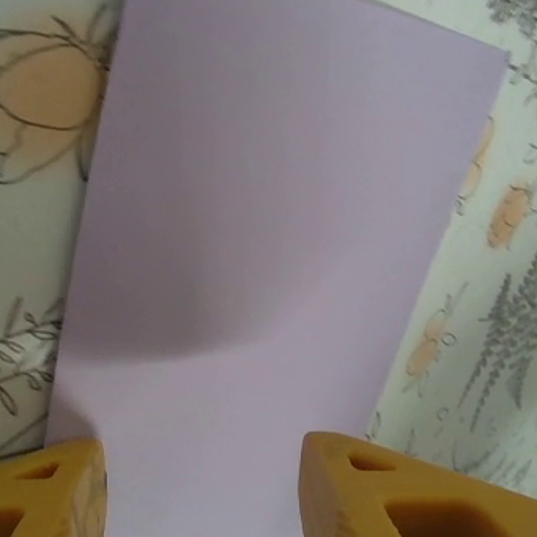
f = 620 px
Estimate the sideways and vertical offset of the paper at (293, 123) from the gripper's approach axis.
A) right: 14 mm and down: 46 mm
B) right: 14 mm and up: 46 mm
B)
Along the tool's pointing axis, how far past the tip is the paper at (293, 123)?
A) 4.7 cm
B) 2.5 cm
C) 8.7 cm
B)
